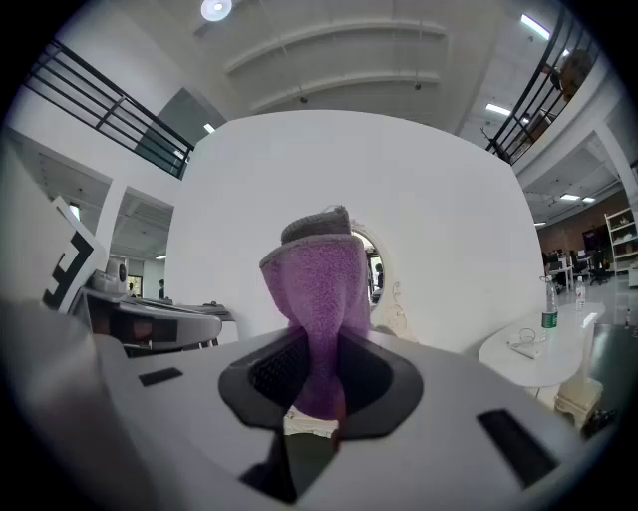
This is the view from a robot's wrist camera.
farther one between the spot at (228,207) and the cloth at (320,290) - The spot at (228,207)
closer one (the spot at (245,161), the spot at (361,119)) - The spot at (361,119)
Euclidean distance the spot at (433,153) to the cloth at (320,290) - 1.35 m
